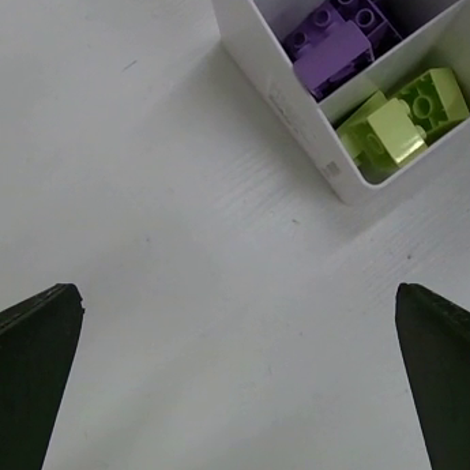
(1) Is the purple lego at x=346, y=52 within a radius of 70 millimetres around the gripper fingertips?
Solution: Nope
